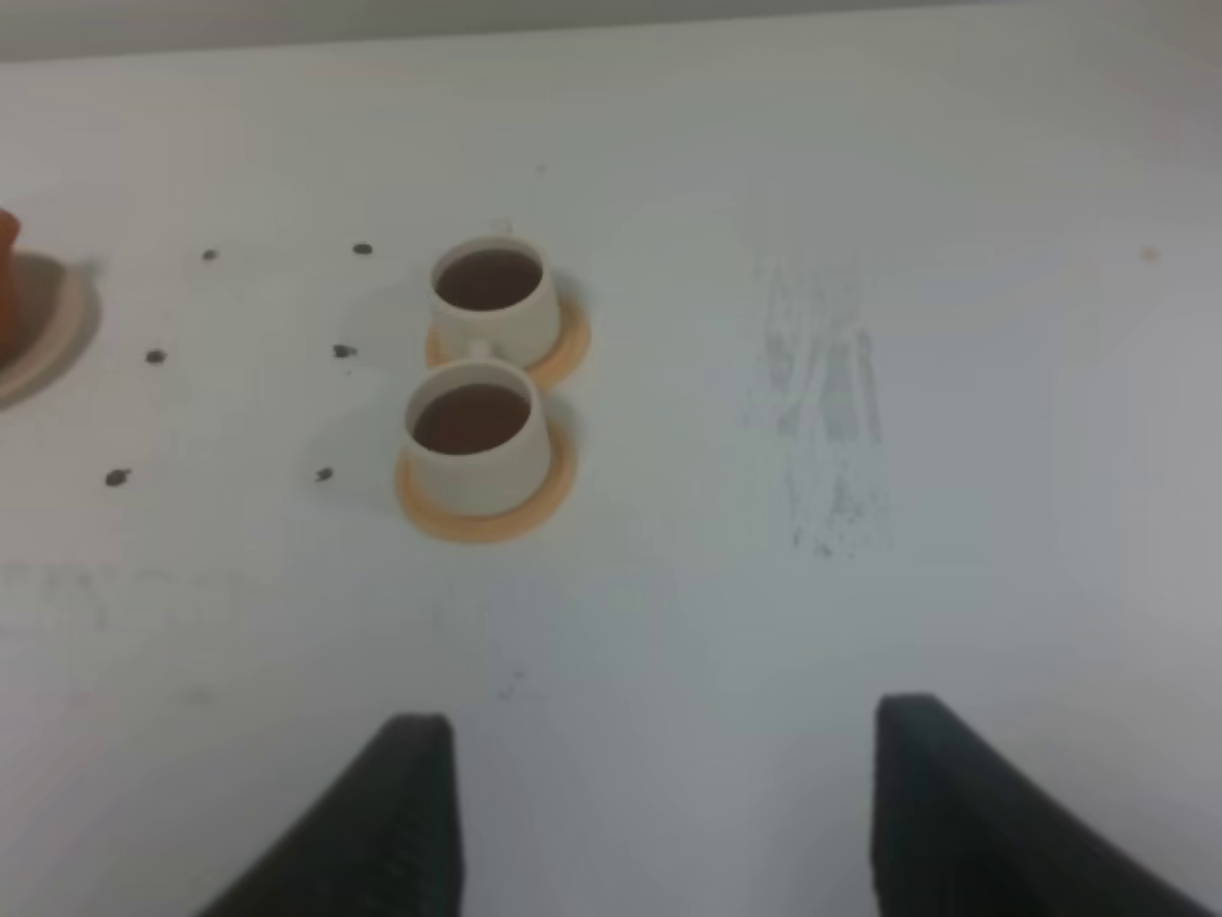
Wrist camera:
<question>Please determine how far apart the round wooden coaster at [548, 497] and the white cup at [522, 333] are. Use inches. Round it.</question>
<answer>3 inches</answer>
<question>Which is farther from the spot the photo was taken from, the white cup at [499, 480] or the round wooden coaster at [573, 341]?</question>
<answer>the round wooden coaster</answer>
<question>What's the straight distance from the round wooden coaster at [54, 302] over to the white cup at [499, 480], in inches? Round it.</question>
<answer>10 inches</answer>
